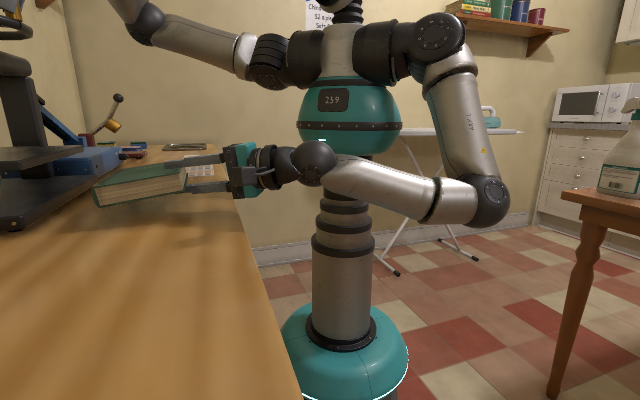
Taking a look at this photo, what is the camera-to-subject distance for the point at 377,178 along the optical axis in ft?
1.442

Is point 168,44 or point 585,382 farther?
point 585,382

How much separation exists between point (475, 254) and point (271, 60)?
2090mm

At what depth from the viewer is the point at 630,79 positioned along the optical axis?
2.522m

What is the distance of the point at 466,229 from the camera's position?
2555 millimetres

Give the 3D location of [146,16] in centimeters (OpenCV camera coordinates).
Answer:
(-37.0, -39.2, 65.8)

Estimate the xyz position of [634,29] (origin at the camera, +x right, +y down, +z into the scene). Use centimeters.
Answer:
(227.0, -123.0, 222.5)

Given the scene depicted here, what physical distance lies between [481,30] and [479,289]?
1.734 metres

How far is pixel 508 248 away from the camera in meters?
2.318

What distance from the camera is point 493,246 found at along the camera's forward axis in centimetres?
235.3

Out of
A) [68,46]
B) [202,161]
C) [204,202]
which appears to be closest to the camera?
[202,161]

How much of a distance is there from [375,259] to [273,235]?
2.361 ft

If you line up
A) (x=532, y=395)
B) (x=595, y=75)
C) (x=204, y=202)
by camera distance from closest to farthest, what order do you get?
(x=204, y=202)
(x=532, y=395)
(x=595, y=75)

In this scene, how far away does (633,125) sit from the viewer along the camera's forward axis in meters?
0.825

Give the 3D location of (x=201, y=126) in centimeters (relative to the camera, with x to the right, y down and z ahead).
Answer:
(-65.2, -40.4, 169.6)

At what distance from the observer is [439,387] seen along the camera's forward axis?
3.692 feet

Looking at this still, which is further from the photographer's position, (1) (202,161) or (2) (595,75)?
(2) (595,75)

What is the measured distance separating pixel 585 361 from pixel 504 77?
6.316 feet

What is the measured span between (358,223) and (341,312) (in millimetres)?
222

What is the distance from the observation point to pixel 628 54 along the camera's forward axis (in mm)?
2521

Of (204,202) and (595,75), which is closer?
(204,202)

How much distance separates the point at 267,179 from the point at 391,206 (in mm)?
186

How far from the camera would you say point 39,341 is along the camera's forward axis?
21.8 cm
